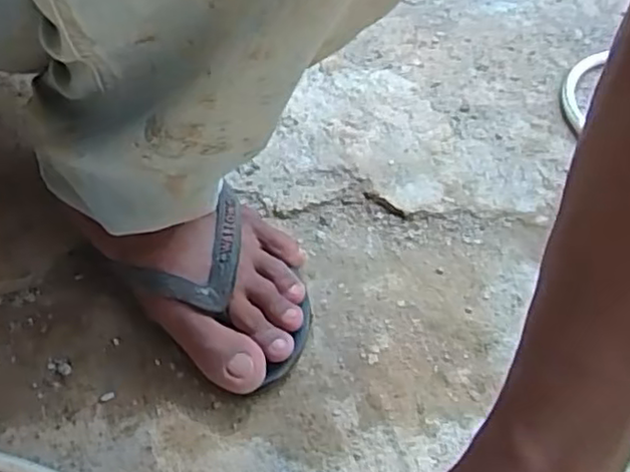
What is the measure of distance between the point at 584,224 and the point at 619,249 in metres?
0.019

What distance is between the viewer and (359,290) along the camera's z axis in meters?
0.465

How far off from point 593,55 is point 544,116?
0.088 meters

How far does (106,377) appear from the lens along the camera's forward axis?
1.326 ft

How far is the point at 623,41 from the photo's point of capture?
0.252 meters

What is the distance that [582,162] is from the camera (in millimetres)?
265

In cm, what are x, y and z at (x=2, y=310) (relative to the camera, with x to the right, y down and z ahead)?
(-21.6, 5.2, 42.0)

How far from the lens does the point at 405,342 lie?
44.8 cm

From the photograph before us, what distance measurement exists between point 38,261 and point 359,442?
256 mm

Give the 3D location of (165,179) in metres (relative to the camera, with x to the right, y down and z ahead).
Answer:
(-0.064, -0.023, 0.270)

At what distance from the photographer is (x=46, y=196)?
18.97 inches

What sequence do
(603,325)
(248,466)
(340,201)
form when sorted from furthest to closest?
(340,201) → (248,466) → (603,325)

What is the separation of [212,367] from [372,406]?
107 millimetres

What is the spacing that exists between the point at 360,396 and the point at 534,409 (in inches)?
6.75

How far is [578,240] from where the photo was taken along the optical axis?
0.256 metres

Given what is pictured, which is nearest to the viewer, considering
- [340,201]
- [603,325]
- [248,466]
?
[603,325]

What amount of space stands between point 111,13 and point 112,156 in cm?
9.3

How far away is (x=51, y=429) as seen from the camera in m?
0.378

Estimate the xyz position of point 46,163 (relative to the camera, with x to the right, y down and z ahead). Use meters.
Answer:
(-0.166, -0.044, 0.384)

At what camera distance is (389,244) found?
50.0cm

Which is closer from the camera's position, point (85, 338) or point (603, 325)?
point (603, 325)

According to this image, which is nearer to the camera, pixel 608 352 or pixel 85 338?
pixel 608 352

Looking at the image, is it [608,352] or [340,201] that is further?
[340,201]
